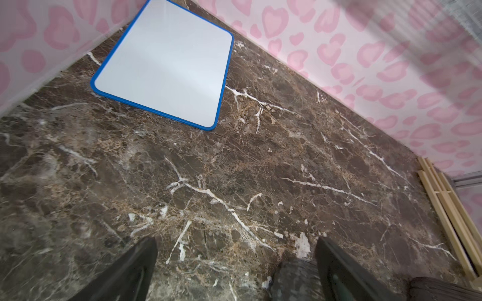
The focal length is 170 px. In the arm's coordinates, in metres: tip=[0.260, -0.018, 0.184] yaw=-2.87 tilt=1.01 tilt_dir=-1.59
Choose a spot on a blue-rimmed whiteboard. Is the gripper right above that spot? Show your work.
Blue-rimmed whiteboard: at (163, 71)
Where the gripper would land: (184, 244)
Error right in the image ~ -0.079 m
Error up in the image ~ 0.277 m
Image right, in the arm's axes = (cos(yaw), sin(yaw)) = (cos(-2.87), sin(-2.87)) = (-0.963, -0.268)
Image up, in the arm's axes = (-sin(yaw), cos(yaw)) = (0.268, -0.963)
Move = error right * image right + error up * image up = -0.079 * (-0.963, -0.268) + 0.277 * (0.268, -0.963) = (0.150, -0.246) m
Goal = tip + move = (0.260, -0.018) + (0.150, -0.246) = (0.410, -0.264) m
Distance to move = sqrt(0.150**2 + (-0.246)**2) = 0.288 m
Lined up (within 0.02 m)? 0.288 >= 0.02, so no
